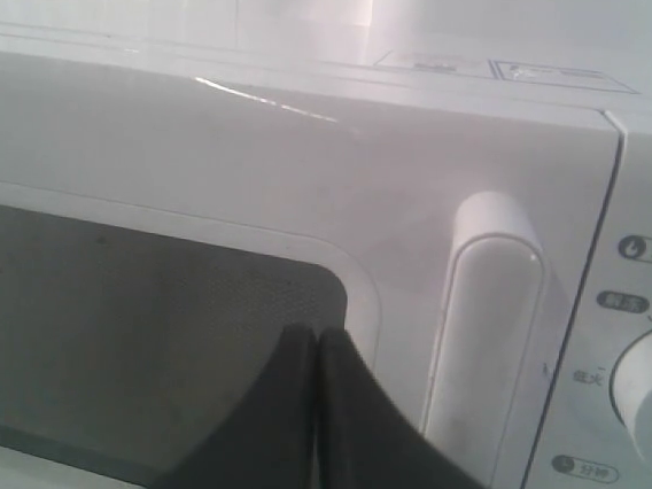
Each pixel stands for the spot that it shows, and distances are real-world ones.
the spot at (412,133) → the spot at (489,6) length ... 424 millimetres.
the spot at (414,22) to the spot at (612,31) dist ... 171 millimetres.
depth of the spot at (412,133) ... 144 millimetres.
deeper object, the spot at (396,7) vs the spot at (137,124) ... The spot at (396,7).
